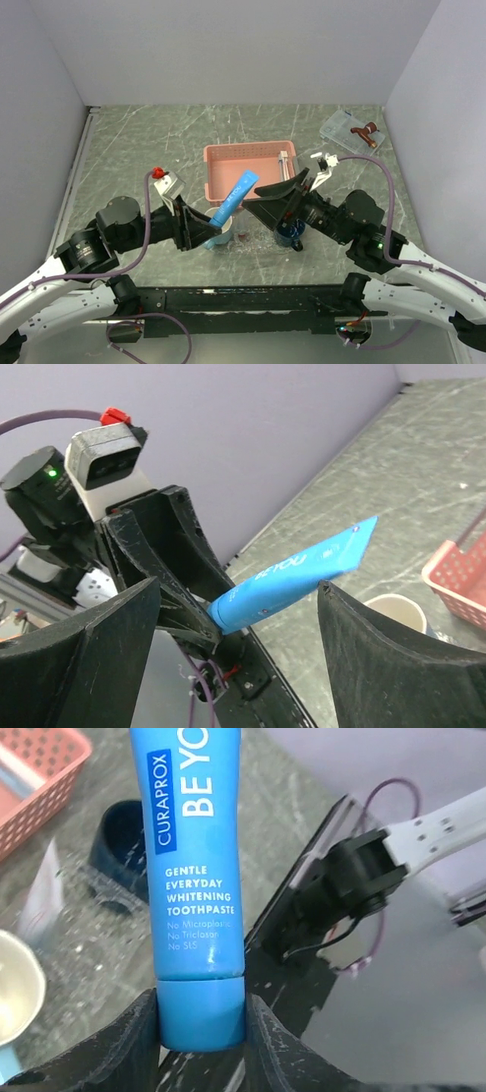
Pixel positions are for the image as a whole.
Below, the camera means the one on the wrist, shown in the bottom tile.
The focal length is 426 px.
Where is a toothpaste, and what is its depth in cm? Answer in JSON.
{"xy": [194, 861], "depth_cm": 12.5}
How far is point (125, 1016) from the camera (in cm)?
11.3
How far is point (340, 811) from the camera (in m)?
0.726
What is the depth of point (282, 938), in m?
0.536
